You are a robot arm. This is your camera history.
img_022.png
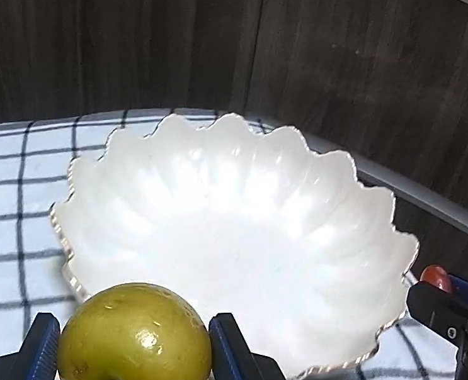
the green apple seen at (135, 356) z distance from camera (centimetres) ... 9
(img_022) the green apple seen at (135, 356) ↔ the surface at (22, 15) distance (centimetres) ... 70
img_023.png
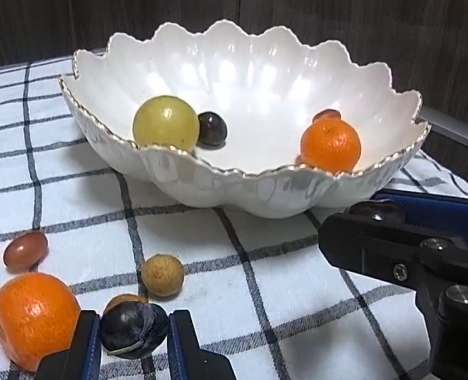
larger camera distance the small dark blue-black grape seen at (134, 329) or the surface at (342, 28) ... surface at (342, 28)
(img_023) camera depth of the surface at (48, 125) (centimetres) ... 32
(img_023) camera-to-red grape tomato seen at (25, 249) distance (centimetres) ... 19
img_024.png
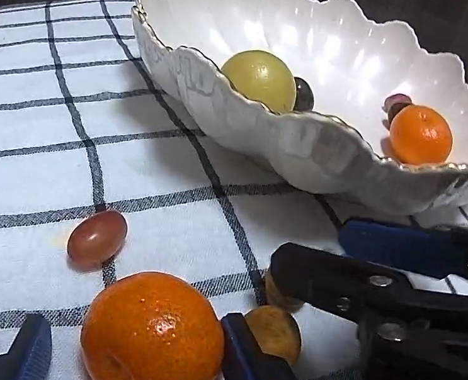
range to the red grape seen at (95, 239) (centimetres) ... 14
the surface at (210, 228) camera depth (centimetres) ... 18
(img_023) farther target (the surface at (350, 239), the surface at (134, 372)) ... surface at (134, 372)
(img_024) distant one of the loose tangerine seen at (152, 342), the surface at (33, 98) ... surface at (33, 98)
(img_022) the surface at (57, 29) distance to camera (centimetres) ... 67
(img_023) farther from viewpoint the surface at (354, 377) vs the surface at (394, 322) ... surface at (394, 322)
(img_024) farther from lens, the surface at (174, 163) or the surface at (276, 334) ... surface at (174, 163)
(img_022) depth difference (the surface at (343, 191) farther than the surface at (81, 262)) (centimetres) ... 13
